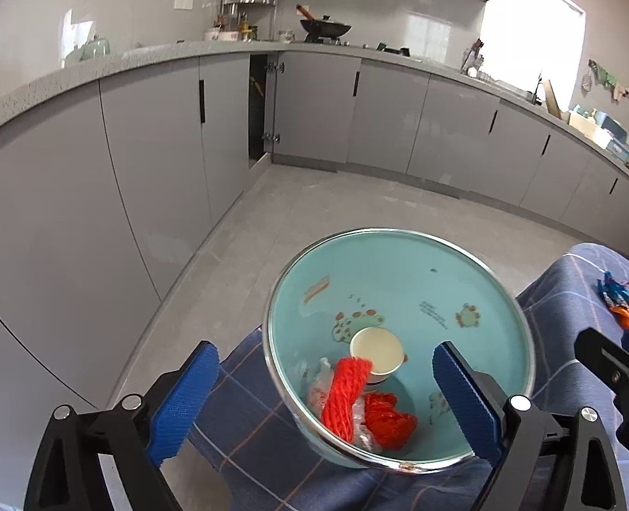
estimated depth of pixel (411,34): 145.9 centimetres
more distant of pixel (359,87) / pixel (321,311): Pixel (359,87)
estimated depth of pixel (248,263): 106.8 centimetres
